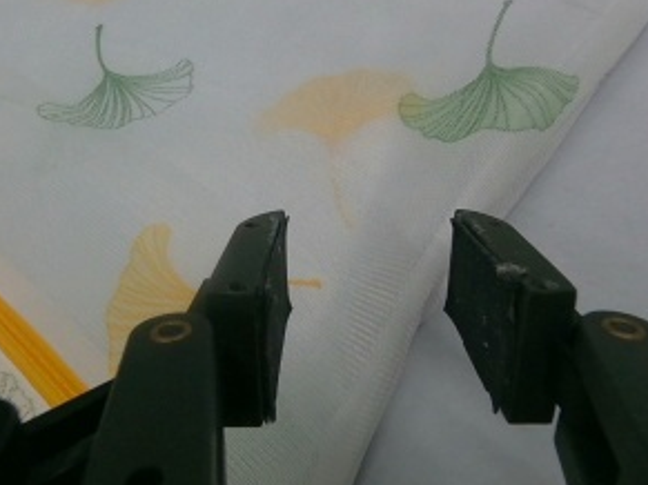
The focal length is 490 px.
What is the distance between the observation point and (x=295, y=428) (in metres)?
0.126

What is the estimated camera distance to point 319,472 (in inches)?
4.60

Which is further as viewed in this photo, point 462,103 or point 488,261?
point 462,103

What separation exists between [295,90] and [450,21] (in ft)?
0.194

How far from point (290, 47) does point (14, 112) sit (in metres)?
0.108

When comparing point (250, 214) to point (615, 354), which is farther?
point (250, 214)

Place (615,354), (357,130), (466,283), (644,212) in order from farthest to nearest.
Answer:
(357,130) > (644,212) > (466,283) > (615,354)

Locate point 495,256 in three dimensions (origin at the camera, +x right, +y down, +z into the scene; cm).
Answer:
(3.0, 0.2, 8.3)

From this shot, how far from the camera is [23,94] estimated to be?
0.189 m

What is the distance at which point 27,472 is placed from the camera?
0.058m

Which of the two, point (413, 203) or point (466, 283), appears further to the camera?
point (413, 203)

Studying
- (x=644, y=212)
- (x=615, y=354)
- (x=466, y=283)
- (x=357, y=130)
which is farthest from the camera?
(x=357, y=130)

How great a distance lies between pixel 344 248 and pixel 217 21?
0.108 metres

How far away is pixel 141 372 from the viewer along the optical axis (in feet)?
0.203

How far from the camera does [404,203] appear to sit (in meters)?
0.144

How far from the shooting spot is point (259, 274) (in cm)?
7.8

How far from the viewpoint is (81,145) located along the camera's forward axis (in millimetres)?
174

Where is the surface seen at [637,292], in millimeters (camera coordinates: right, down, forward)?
(82, 13, 123)

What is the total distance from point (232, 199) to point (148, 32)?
3.40 inches

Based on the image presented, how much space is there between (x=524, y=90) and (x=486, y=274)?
93mm

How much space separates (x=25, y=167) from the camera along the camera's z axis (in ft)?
0.573

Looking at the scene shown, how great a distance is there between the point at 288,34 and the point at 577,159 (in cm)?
10.8

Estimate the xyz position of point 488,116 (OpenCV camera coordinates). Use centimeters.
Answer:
(5.2, -4.0, 14.9)
